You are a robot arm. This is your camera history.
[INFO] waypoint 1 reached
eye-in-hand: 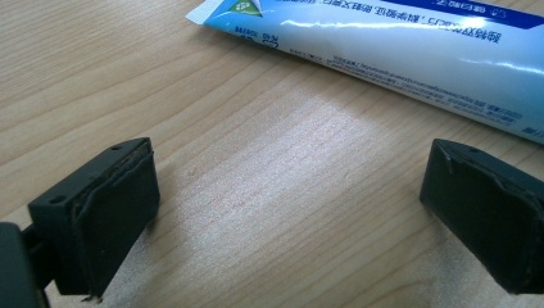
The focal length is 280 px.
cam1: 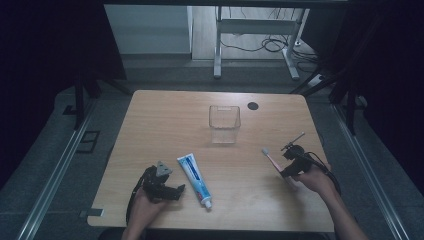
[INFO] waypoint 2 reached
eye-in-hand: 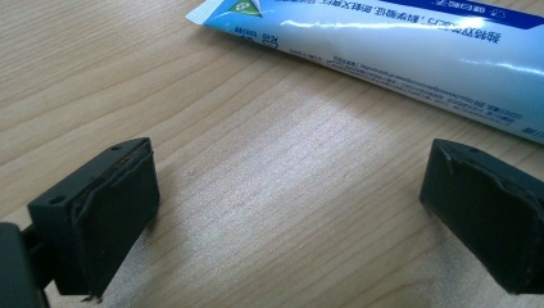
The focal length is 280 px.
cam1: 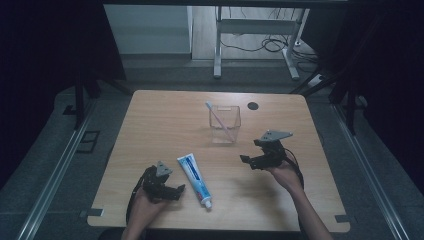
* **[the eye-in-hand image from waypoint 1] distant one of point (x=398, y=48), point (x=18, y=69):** point (x=18, y=69)
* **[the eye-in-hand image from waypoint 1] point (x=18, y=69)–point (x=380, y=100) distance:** 6.1 inches
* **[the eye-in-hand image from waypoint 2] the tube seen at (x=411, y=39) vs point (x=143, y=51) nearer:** the tube seen at (x=411, y=39)
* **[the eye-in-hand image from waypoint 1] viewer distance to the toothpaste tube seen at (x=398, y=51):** 3.9 inches
